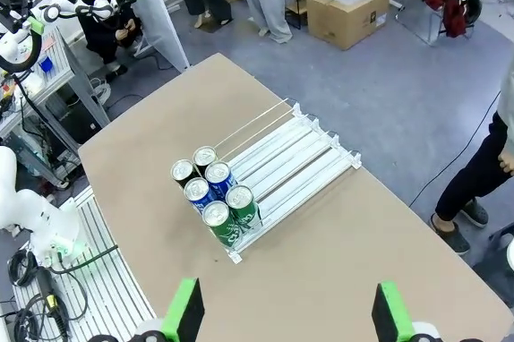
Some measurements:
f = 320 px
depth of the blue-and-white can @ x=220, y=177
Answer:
The blue-and-white can @ x=220, y=177 sits about 62.8 cm away.
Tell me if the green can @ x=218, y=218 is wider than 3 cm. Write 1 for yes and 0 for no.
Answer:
1
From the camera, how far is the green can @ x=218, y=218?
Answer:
That's 58.9 cm.
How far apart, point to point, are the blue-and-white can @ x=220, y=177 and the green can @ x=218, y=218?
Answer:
It's about 8.6 cm.
